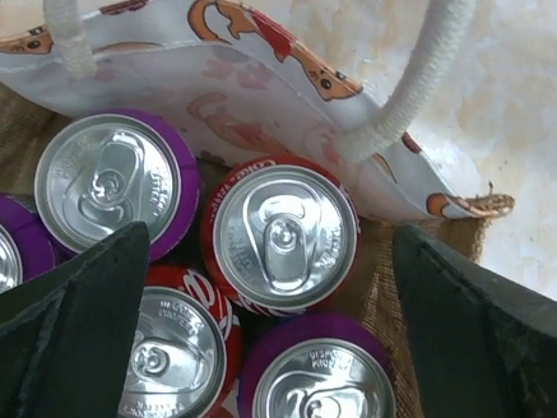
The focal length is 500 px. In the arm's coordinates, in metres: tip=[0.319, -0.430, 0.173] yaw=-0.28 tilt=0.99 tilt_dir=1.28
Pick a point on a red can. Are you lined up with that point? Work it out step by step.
Red can: at (279, 224)
Spot straight below the gripper: (270, 237)
Gap right in the picture ≈ 0.004 m
Gap up in the picture ≈ 0.005 m
Picture right, in the arm's axes = (cos(yaw), sin(yaw)) = (cos(-0.28), sin(-0.28)) = (0.961, -0.276)
Picture up, in the arm's axes = (-sin(yaw), cos(yaw)) = (0.276, 0.961)
Move = gap right * picture right + gap up * picture up = 0.004 * (0.961, -0.276) + 0.005 * (0.276, 0.961) = (0.005, 0.004) m
Goal = tip + move = (0.319, -0.430) + (0.005, 0.004) = (0.324, -0.426) m
Length of the move = sqrt(0.005^2 + 0.004^2) = 0.006 m
Lined up (within 0.02 m)? 0.006 < 0.02, so yes
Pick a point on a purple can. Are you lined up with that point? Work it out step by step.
Purple can: at (117, 167)
Spot straight below the gripper: (270, 237)
Gap right in the picture ≈ -0.058 m
Gap up in the picture ≈ 0.027 m
Picture right, in the arm's axes = (cos(yaw), sin(yaw)) = (cos(-0.28), sin(-0.28)) = (0.961, -0.276)
Picture up, in the arm's axes = (-sin(yaw), cos(yaw)) = (0.276, 0.961)
Move = gap right * picture right + gap up * picture up = -0.058 * (0.961, -0.276) + 0.027 * (0.276, 0.961) = (-0.048, 0.042) m
Goal = tip + move = (0.319, -0.430) + (-0.048, 0.042) = (0.271, -0.388) m
Length of the move = sqrt((-0.048)^2 + 0.042^2) = 0.064 m
Lined up (within 0.02 m)? 0.064 >= 0.02, so no
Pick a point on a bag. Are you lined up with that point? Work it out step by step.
Bag: at (198, 59)
Spot straight below the gripper: (270, 237)
Gap right in the picture ≈ -0.029 m
Gap up in the picture ≈ 0.071 m
Picture right, in the arm's axes = (cos(yaw), sin(yaw)) = (cos(-0.28), sin(-0.28)) = (0.961, -0.276)
Picture up, in the arm's axes = (-sin(yaw), cos(yaw)) = (0.276, 0.961)
Move = gap right * picture right + gap up * picture up = -0.029 * (0.961, -0.276) + 0.071 * (0.276, 0.961) = (-0.008, 0.076) m
Goal = tip + move = (0.319, -0.430) + (-0.008, 0.076) = (0.311, -0.354) m
Length of the move = sqrt((-0.008)^2 + 0.076^2) = 0.076 m
Lined up (within 0.02 m)? 0.076 >= 0.02, so no
